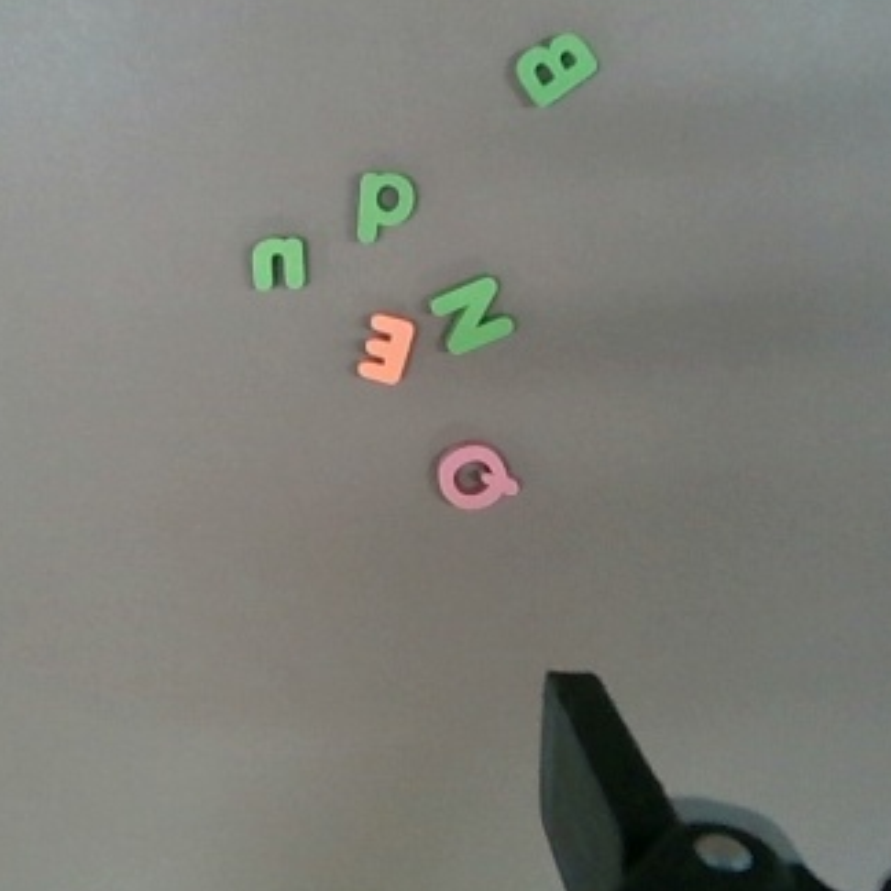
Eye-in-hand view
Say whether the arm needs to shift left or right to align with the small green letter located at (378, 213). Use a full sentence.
To grasp the small green letter located at (378, 213), the jaws have to slide right.
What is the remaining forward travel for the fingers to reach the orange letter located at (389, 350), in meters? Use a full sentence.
The forward distance from the fingertips along the tool axis to the orange letter located at (389, 350) is 0.345 m.
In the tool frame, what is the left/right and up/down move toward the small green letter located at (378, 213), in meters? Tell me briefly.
It's 0.047 m to the right and 0.082 m up.
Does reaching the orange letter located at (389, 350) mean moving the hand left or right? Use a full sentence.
To center on the orange letter located at (389, 350), the arm must translate right.
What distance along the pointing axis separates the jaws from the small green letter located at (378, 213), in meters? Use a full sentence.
Only counting the approach direction, the small green letter located at (378, 213) is forward of the fingertip plane by 0.337 m.
